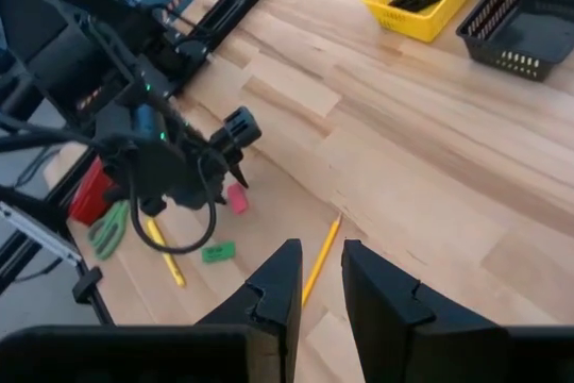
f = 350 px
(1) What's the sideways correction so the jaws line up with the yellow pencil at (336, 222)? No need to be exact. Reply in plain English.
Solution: 4 centimetres right.
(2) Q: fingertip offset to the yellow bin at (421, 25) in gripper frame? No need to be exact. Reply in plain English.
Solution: 15 centimetres right, 10 centimetres up and 39 centimetres forward to get there.
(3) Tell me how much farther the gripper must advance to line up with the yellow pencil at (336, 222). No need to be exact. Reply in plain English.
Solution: I'd say 29 centimetres.
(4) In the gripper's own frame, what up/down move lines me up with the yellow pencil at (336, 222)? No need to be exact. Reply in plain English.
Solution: For the arm to point straight at the yellow pencil at (336, 222), its up/down shift in gripper coordinates is 12 centimetres down.
